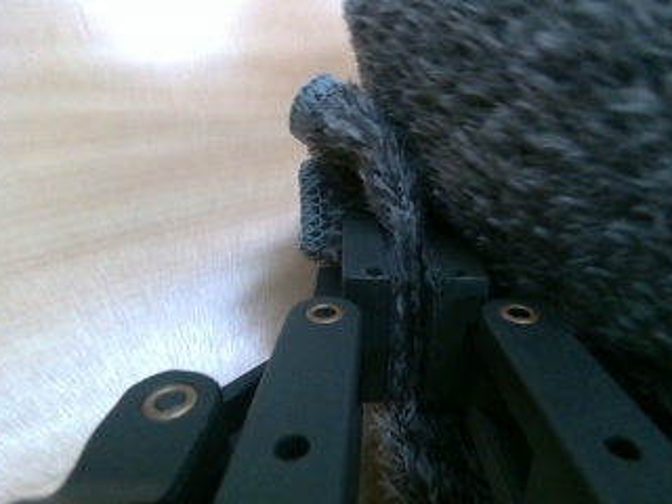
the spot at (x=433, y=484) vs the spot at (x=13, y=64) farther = The spot at (x=13, y=64).
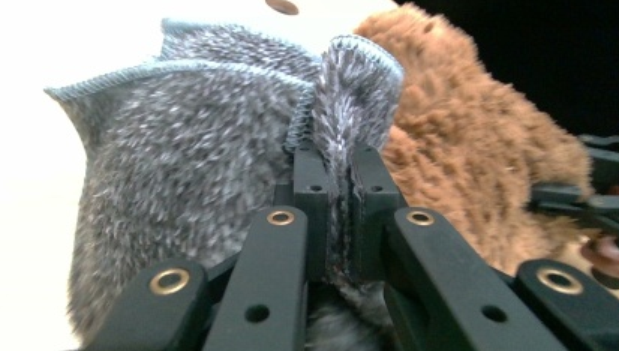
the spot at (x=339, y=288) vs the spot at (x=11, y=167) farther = The spot at (x=11, y=167).
